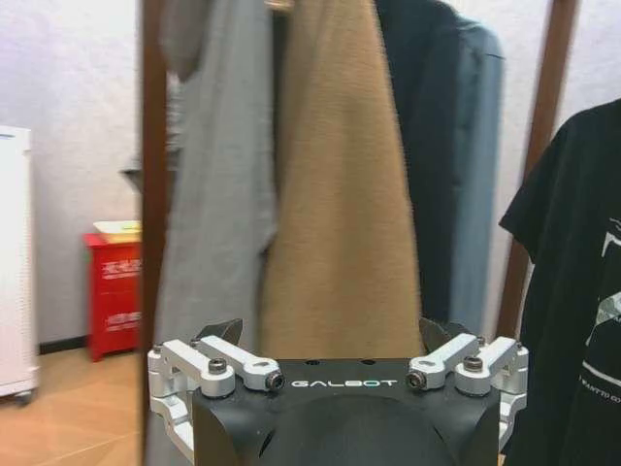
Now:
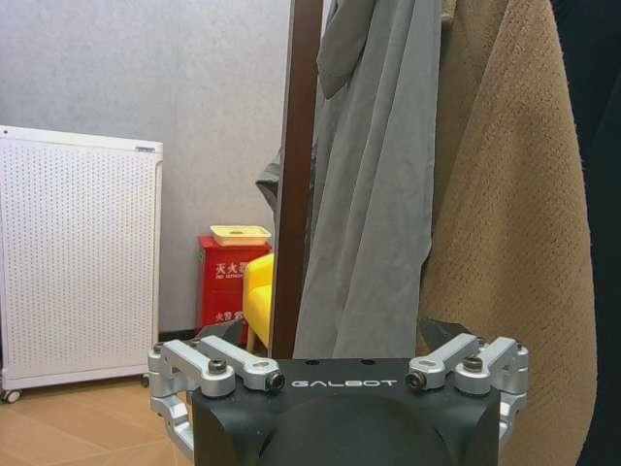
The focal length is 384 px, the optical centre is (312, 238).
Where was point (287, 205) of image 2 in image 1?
[148, 193]
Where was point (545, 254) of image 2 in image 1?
[371, 234]
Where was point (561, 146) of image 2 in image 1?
[380, 132]
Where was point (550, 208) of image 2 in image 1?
[374, 190]
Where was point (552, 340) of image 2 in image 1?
[378, 312]
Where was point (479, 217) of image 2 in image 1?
[314, 201]
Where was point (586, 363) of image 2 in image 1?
[408, 331]
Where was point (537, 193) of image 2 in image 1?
[362, 177]
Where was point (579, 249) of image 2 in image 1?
[399, 227]
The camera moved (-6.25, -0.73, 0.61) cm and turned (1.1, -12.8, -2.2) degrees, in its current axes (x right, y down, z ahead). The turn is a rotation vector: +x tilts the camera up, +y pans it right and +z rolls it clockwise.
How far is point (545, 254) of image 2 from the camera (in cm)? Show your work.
Same point in image 1: (371, 234)
Lens distortion: small
Corrected for the turn = (371, 234) rotated by (-1.1, 12.8, 2.2) degrees = (463, 246)
Disparity in x = 463 − 545 = -82 px
Pixels from centre = 463 − 312 = 151 px
Depth = (focal length × move right − pixels from centre × move ahead) / disparity = (384 × (-6.25) − 151 × 0.61) / (-82) = (-2400 − 92.11) / (-82) = -2492.11 / (-82) = 30.4 cm
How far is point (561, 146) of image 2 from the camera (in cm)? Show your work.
Same point in image 1: (380, 132)
Lens distortion: small
Corrected for the turn = (380, 132) rotated by (-1.1, 12.8, 2.2) degrees = (477, 137)
Disparity in x = 477 − 561 = -84 px
Pixels from centre = 477 − 312 = 165 px
Depth = (focal length × move right − pixels from centre × move ahead) / disparity = (384 × (-6.25) − 165 × 0.61) / (-84) = (-2400 − 100.65) / (-84) = -2500.65 / (-84) = 29.8 cm
